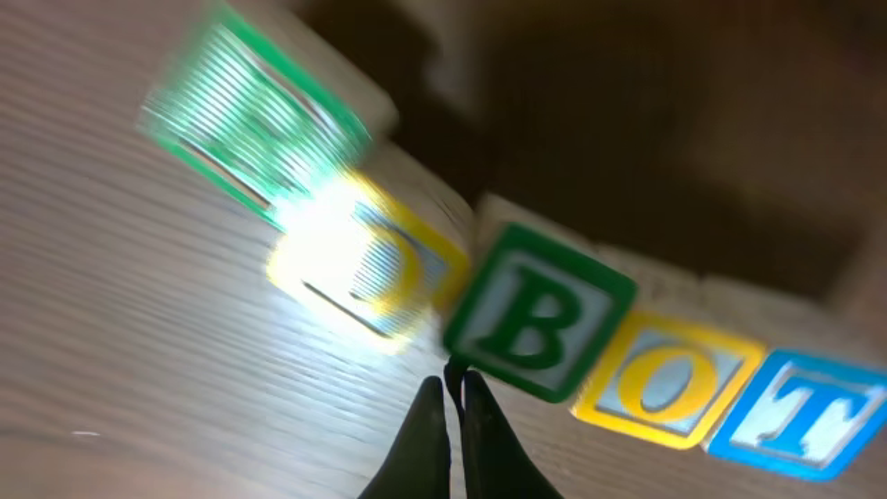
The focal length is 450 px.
Answer: to be horizontally centred in the photo, the cube at (675, 366) moves left.
Going from the cube at (675, 366) to the green block at (546, 300) in camera left/right, up/down and forward/back terms: 28 mm left, 15 mm up and 6 mm back.
